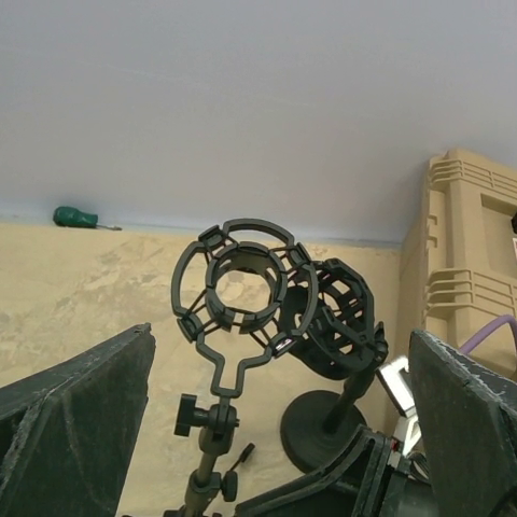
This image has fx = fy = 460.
**Question:** Someone wants to drag the tan case at (x=462, y=284) to the black cage-like mount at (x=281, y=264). Do they drag it right or left in the picture?
**Answer:** left

**Question:** Camera-relative depth: does the black cage-like mount move closer or farther to get to the tan case at (x=462, y=284)?
**Answer:** farther

